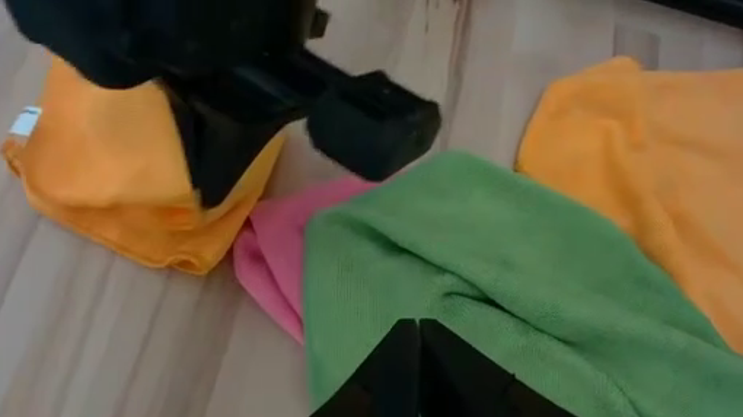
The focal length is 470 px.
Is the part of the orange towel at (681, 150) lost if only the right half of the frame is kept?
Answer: No
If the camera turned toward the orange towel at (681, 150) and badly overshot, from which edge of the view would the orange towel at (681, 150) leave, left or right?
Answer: Left
